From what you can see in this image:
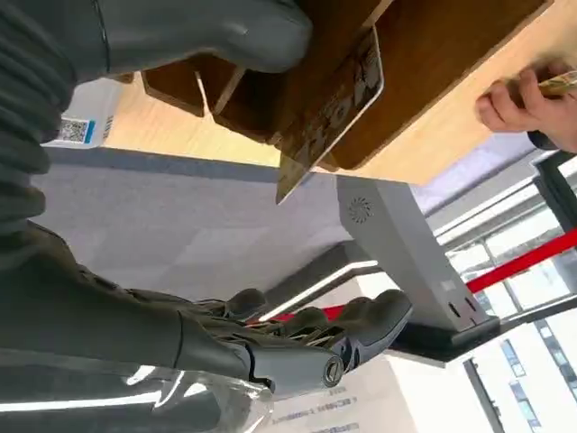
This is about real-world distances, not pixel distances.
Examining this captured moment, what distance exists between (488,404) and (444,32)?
497.9 centimetres

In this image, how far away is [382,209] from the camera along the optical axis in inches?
52.49

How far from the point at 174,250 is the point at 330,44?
2756 millimetres

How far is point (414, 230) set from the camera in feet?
4.38

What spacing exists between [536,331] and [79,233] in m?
4.33

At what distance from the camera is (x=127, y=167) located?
1758 millimetres

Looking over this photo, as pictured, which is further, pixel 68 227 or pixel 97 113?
pixel 68 227

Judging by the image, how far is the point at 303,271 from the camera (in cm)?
437.0

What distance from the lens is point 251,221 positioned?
107.55 inches

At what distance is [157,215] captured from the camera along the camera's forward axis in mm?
2233

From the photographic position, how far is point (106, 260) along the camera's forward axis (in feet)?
8.42

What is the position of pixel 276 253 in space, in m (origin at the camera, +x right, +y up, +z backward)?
(-0.106, -0.341, -3.561)

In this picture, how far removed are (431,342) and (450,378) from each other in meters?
3.44

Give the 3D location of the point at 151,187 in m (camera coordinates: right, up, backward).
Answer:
(-0.676, 0.144, -1.960)

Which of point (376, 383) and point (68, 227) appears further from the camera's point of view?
point (376, 383)

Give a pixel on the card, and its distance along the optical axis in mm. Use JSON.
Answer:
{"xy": [334, 108], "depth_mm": 125}

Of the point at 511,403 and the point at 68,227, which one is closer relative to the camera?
the point at 68,227

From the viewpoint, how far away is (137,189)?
1.95 m
